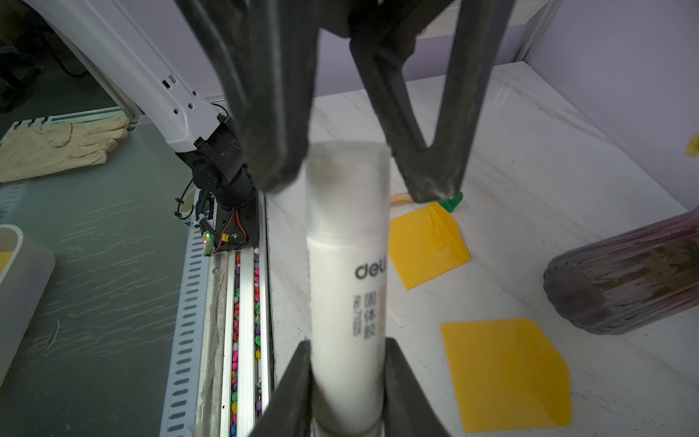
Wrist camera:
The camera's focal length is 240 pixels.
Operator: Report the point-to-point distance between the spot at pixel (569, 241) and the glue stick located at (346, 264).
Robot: 491 millimetres
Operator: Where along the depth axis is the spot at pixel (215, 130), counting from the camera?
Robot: 333 millimetres
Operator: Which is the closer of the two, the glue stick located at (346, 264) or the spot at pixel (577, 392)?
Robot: the glue stick located at (346, 264)
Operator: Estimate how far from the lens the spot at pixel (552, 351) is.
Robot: 315 millimetres
